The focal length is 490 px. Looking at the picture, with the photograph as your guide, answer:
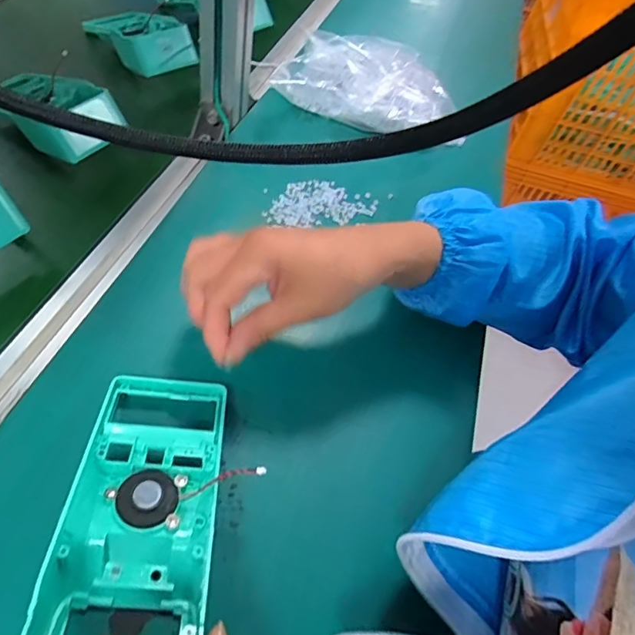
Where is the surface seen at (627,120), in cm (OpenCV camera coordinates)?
(63.9, -41.6, 103.0)

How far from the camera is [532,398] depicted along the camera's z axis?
109.2cm

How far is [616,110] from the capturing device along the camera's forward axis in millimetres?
1022

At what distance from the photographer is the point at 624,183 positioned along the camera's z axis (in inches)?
45.17

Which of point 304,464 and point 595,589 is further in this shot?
point 304,464

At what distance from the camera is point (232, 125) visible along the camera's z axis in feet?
1.675

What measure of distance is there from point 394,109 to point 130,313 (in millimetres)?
370

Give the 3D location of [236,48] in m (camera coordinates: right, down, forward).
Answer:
(-0.081, -0.270, 0.447)

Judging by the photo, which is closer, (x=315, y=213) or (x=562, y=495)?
(x=562, y=495)

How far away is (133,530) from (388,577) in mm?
154

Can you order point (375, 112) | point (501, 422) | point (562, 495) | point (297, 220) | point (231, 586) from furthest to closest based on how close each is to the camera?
point (501, 422) → point (375, 112) → point (297, 220) → point (231, 586) → point (562, 495)

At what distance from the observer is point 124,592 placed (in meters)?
0.277

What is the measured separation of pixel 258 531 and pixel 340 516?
5.4cm

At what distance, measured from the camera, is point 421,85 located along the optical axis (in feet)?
1.846

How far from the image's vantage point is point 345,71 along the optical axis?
55.2 centimetres

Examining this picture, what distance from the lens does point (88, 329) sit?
36.5 cm

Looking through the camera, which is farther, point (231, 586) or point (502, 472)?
point (231, 586)

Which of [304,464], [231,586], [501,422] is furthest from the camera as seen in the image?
[501,422]

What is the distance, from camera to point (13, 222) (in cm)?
37.1

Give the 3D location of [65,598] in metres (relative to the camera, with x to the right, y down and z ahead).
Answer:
(-0.136, 0.147, 0.270)

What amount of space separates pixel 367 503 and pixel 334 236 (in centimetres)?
17.7

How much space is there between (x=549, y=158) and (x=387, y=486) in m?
1.048

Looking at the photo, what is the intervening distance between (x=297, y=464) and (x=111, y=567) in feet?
0.416
